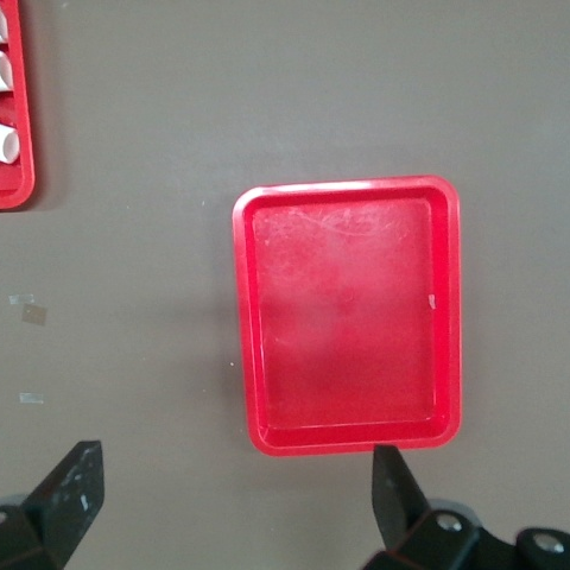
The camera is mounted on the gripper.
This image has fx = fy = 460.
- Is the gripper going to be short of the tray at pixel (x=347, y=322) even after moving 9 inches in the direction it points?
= Yes.
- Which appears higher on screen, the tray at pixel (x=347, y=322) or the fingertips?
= The tray at pixel (x=347, y=322).
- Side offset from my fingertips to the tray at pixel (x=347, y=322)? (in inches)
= 4.3 to the right
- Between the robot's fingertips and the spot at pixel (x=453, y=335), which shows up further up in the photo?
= The spot at pixel (x=453, y=335).
